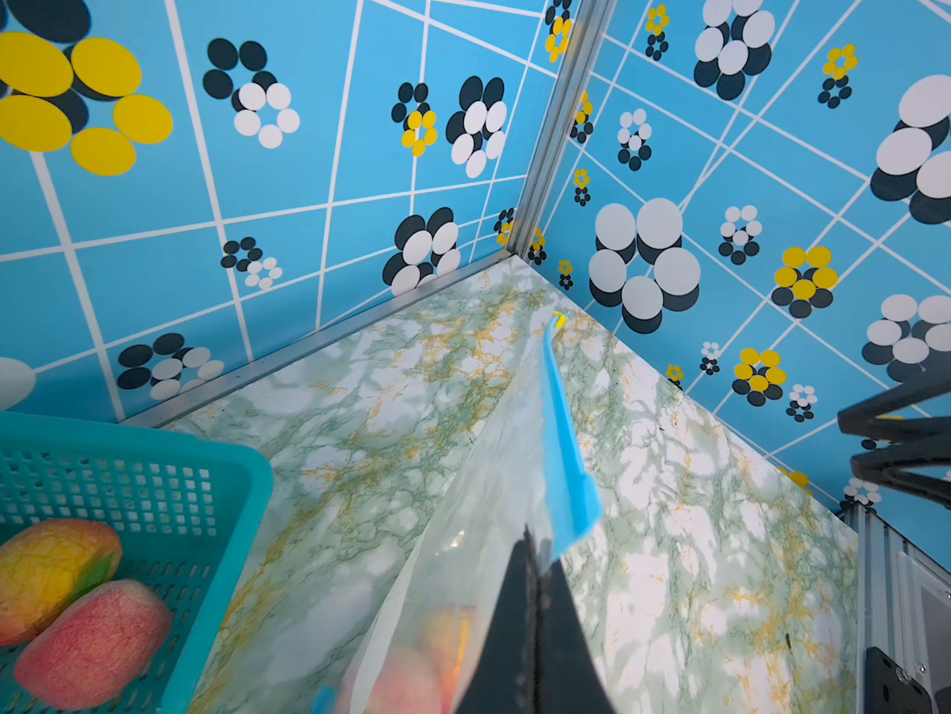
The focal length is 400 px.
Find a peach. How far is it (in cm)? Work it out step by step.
Pixel: (94, 650)
Edges: (62, 613), (129, 682)
Apparent span = sqrt((129 - 62)**2 + (682 - 613)**2) = 96 px
Physical span ~ 5.8 cm
Depth = focal length * physical span / apparent span = 400 * 5.8 / 96 = 24.2 cm
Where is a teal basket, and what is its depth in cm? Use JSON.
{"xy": [181, 492], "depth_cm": 31.4}
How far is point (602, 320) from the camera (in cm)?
79.6
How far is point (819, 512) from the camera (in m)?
0.605
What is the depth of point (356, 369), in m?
0.505
